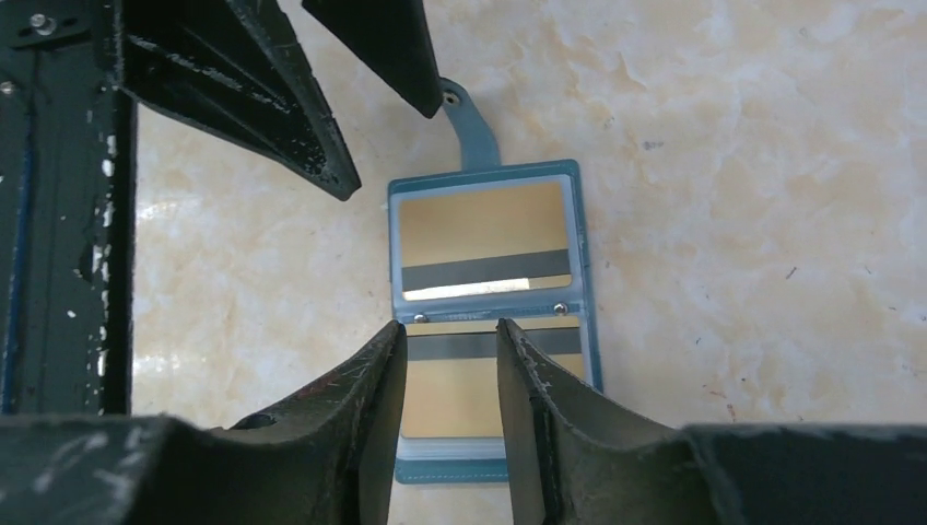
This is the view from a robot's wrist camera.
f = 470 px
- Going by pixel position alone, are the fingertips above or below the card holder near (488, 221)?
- below
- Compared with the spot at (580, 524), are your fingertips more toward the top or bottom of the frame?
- top
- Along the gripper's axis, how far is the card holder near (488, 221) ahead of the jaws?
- about 3.7 inches
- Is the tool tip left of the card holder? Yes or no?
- yes
